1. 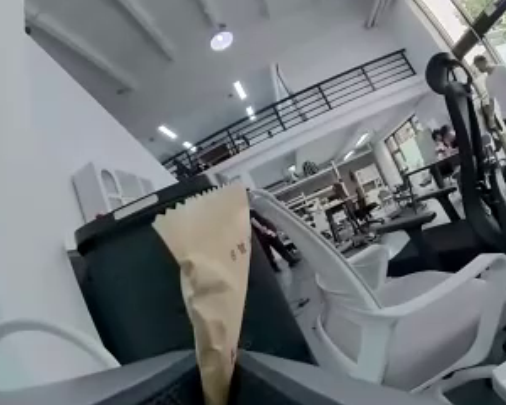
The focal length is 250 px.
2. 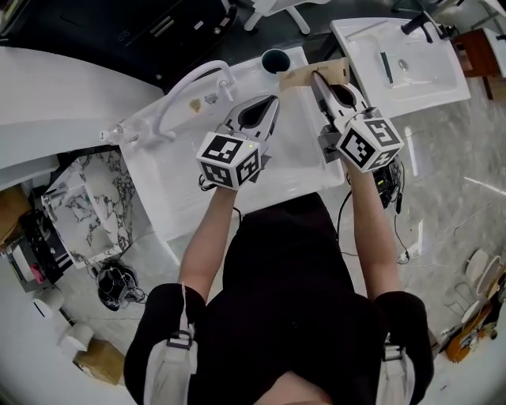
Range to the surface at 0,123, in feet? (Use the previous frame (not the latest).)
1.6
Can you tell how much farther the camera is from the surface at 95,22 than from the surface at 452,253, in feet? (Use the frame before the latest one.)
9.7
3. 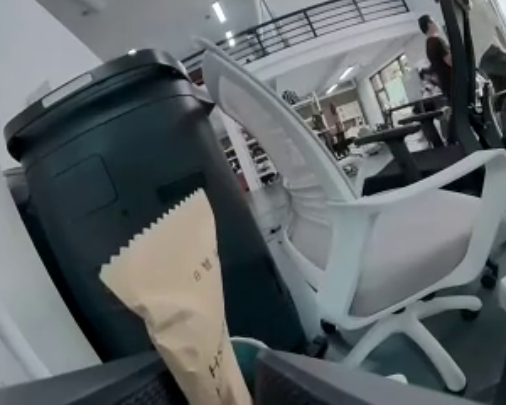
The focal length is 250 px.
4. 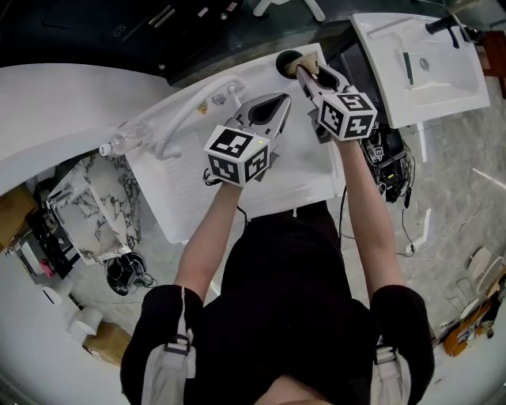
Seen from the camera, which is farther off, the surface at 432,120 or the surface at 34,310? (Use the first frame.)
surface at 432,120
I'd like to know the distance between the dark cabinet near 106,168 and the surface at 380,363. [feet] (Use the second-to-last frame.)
2.9
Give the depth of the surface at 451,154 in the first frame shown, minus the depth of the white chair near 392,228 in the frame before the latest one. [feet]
8.3
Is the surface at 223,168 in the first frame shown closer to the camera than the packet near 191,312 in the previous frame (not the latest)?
No
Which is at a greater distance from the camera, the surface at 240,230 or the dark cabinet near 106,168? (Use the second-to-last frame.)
surface at 240,230
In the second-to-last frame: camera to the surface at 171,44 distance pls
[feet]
16.8
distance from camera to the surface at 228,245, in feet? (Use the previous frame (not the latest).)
2.0
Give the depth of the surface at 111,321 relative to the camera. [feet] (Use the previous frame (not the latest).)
1.8
